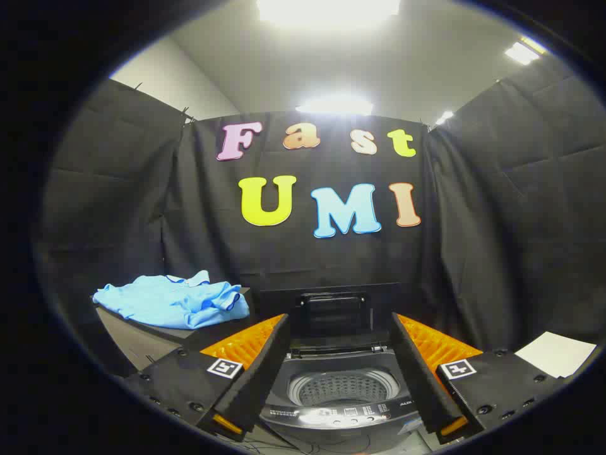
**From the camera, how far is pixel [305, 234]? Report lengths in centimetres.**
109.1cm.

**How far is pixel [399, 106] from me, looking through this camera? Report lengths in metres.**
2.221m.

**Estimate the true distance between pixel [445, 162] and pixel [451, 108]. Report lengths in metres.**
2.173m.

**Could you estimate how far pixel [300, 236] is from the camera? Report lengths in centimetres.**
109.1cm.

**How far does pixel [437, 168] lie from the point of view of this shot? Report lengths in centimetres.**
104.4cm.

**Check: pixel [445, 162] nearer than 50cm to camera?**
No.

